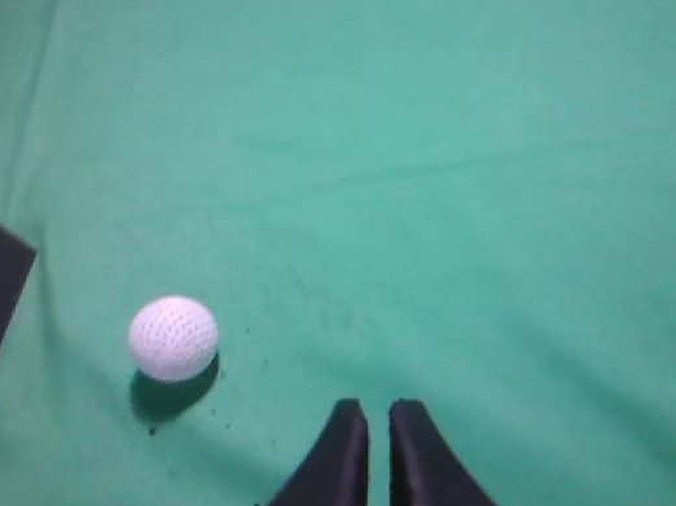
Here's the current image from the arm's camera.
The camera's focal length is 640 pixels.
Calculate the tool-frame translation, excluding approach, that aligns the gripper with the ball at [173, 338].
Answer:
85 millimetres left, 77 millimetres down.
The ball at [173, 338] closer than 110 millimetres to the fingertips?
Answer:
No.
